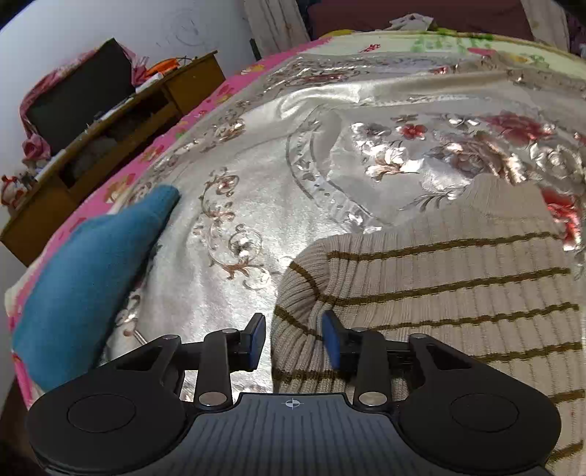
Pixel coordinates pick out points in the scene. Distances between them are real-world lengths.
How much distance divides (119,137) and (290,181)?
1083 mm

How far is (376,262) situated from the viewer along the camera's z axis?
15.2 cm

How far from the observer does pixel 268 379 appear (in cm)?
16.8

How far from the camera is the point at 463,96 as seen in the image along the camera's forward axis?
1.041 ft

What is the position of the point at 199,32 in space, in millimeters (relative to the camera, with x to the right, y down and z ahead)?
(-690, -1599, 1412)

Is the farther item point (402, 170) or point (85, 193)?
point (85, 193)

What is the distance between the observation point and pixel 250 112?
1.461 ft

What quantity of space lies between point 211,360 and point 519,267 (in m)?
0.146

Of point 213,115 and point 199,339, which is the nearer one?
point 199,339

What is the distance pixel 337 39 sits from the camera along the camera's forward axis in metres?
0.874

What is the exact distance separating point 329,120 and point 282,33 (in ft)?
6.390

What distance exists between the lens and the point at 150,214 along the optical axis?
30.7 cm

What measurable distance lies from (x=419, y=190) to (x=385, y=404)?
21.9 centimetres

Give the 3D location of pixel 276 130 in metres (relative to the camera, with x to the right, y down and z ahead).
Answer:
(-0.027, -0.182, 0.376)

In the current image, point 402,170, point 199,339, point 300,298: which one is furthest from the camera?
point 402,170

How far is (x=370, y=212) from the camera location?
0.234 metres

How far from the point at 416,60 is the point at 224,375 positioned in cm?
73.0

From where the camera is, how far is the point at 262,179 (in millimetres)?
300

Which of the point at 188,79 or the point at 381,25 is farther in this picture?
the point at 381,25

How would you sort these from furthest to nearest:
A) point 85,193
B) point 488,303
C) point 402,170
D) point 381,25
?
point 381,25 → point 85,193 → point 402,170 → point 488,303

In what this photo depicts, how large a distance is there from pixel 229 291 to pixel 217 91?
823 millimetres

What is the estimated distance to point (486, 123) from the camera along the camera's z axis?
259mm

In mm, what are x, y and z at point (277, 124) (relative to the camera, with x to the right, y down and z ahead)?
(-26, -198, 388)
